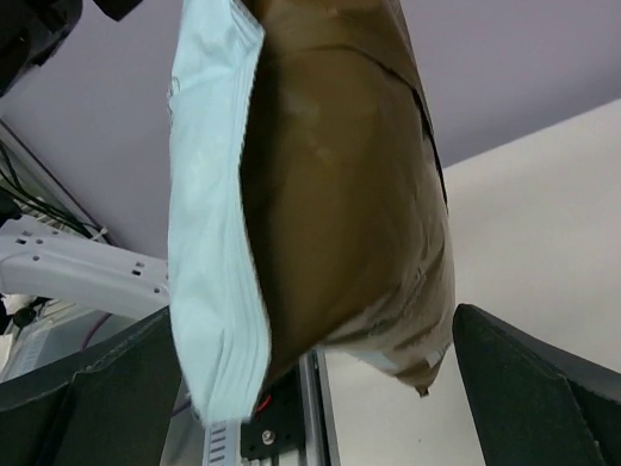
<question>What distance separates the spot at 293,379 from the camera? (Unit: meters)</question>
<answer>0.51 meters.</answer>
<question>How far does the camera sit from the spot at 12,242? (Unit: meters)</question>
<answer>0.42 meters.</answer>
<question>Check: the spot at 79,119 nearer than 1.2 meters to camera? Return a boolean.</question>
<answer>True</answer>
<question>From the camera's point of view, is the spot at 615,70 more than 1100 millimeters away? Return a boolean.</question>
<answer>False</answer>
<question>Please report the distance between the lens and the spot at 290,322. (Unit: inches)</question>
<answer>4 inches.</answer>
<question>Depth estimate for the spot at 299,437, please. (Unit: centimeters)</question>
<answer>45 centimeters.</answer>
